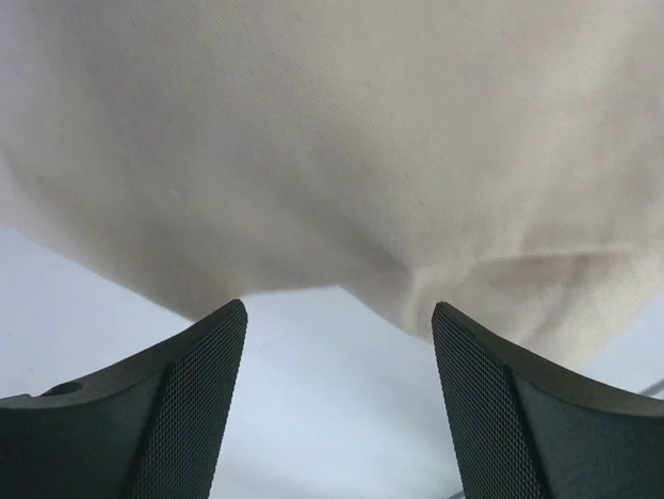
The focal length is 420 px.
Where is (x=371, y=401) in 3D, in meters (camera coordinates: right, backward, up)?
(0.027, -0.284, -0.104)

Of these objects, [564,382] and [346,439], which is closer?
[564,382]

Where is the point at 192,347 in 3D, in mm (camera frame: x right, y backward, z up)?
(-34, -100, -23)

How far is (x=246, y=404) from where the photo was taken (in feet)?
0.911

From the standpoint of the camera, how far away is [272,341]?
0.805 feet

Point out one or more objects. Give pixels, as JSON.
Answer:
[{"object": "cloth", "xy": [335, 134]}]

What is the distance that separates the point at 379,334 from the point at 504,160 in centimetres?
14.9

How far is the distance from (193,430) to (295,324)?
0.139 m

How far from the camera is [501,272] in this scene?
0.143 metres

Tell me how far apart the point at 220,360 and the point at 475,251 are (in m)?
0.087

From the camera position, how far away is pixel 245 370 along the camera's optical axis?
0.258 m

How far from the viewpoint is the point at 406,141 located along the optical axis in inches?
4.73

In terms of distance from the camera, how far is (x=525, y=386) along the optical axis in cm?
7.6

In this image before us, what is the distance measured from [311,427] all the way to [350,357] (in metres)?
0.077

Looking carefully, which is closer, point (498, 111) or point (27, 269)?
point (498, 111)

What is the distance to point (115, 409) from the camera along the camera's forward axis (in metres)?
0.066

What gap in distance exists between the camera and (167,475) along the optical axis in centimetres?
8.5

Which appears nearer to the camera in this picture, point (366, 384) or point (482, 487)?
point (482, 487)
